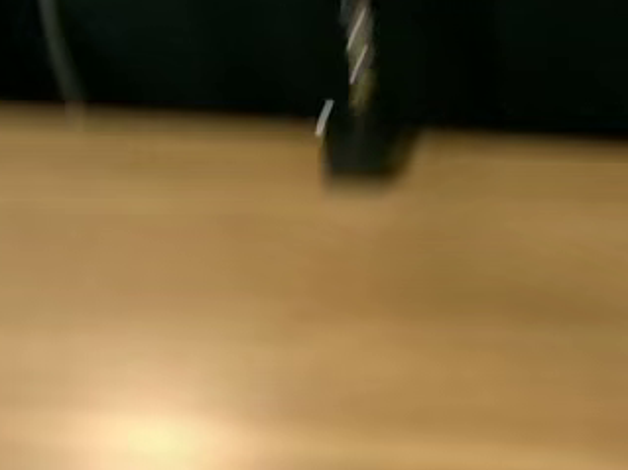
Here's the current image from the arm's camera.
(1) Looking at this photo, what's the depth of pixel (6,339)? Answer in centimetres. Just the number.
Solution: 49.3
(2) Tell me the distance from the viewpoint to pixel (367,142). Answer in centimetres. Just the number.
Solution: 51.8
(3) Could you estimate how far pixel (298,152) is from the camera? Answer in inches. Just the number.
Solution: 22.1
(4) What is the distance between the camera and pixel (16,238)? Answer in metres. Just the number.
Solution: 0.541
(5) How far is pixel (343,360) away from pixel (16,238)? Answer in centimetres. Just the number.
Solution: 24.8
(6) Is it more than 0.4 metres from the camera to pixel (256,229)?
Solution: yes
